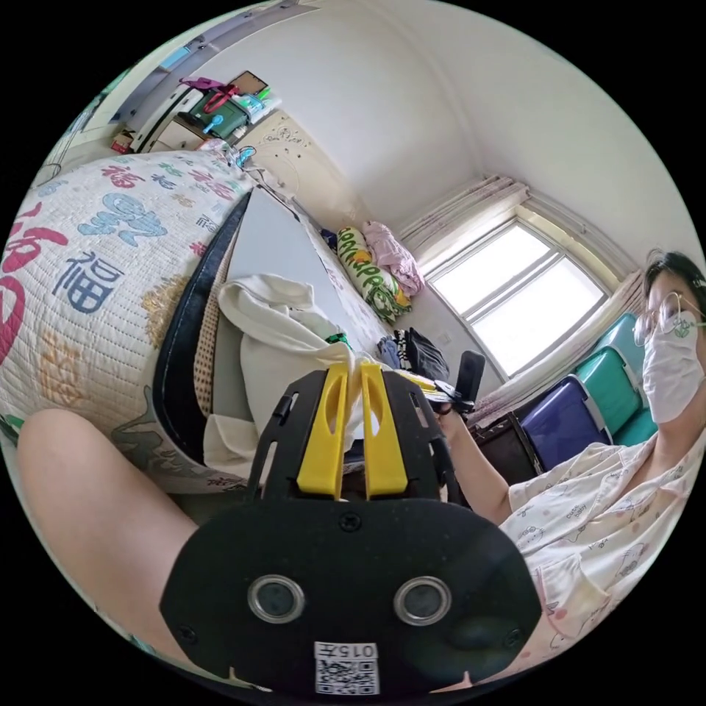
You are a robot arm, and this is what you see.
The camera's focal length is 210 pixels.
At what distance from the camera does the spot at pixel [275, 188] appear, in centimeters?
189

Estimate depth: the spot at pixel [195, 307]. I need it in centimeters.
31

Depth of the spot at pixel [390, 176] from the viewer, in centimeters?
251

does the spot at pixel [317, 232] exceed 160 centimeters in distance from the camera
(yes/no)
Yes.

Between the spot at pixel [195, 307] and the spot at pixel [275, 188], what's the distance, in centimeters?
263

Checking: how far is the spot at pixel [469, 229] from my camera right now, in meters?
2.53

